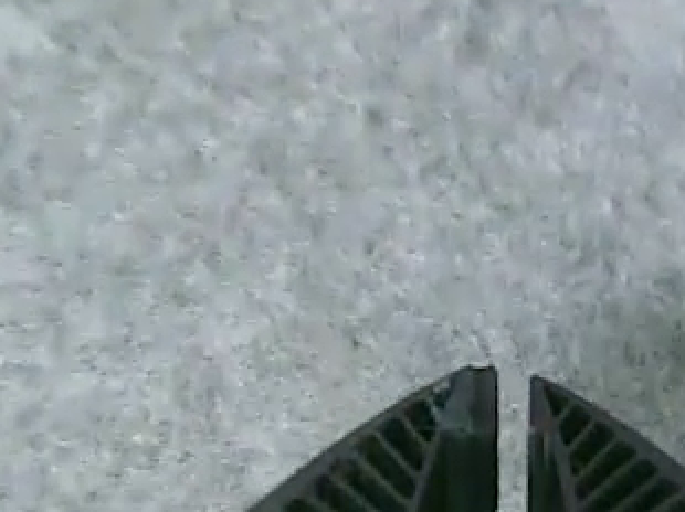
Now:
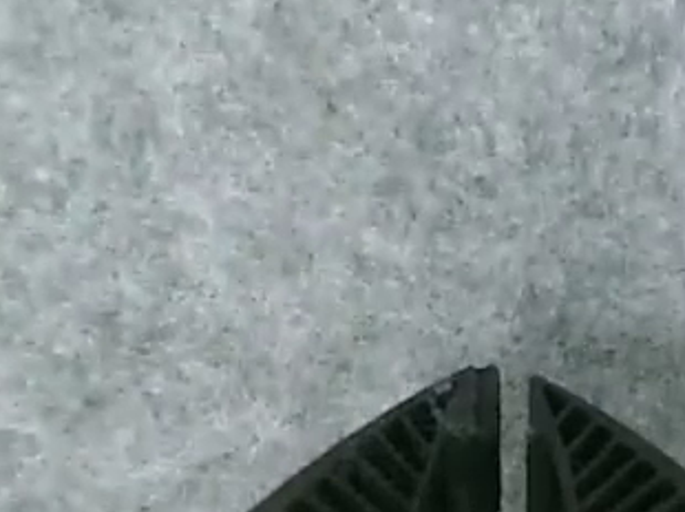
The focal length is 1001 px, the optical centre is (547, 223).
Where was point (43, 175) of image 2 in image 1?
[149, 434]
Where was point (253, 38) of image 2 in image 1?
[296, 298]
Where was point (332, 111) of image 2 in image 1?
[364, 342]
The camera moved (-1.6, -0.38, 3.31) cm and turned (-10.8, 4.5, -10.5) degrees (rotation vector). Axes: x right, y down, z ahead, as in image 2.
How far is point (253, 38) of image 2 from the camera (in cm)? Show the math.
In image 1: (296, 298)
Lens distortion: small
Corrected for the turn = (296, 298) rotated by (10.8, -4.5, 10.5) degrees = (216, 53)
Disparity in x = 216 − 253 = -37 px
Pixels from centre = 216 − 547 = -331 px
Depth = (focal length × move right − pixels from centre × move ahead) ÷ disparity = (1001 × (-1.6) − (-331) × 3.31) ÷ (-37) = (-1601.6 − (-1095.61)) ÷ (-37) = -505.99 ÷ (-37) = 13.7 cm
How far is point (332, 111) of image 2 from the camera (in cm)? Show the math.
In image 1: (364, 342)
Lens distortion: small
Corrected for the turn = (364, 342) rotated by (10.8, -4.5, 10.5) degrees = (280, 111)
Disparity in x = 280 − 332 = -52 px
Pixels from centre = 280 − 547 = -267 px
Depth = (focal length × move right − pixels from centre × move ahead) ÷ disparity = (1001 × (-1.6) − (-267) × 3.31) ÷ (-52) = (-1601.6 − (-883.77)) ÷ (-52) = -717.83 ÷ (-52) = 13.8 cm
